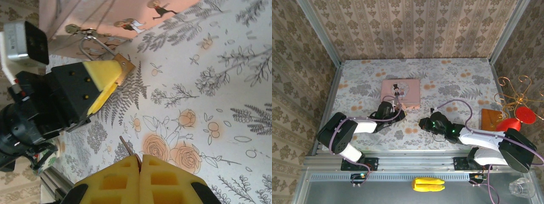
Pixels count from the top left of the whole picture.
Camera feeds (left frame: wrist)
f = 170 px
The camera is separated from the surface at <107, 107> by 10.5 inches.
Looking through the camera, the surface at <110, 155> is about 10.2 inches away.
Of the surface at <222, 135> and the surface at <80, 20>, the more distant from the viewpoint is the surface at <80, 20>.
The photo places the surface at <198, 97> at a depth of 5.9 inches.
Between the surface at <204, 177> and the surface at <128, 119>, the one that lies farther from the camera is the surface at <128, 119>.
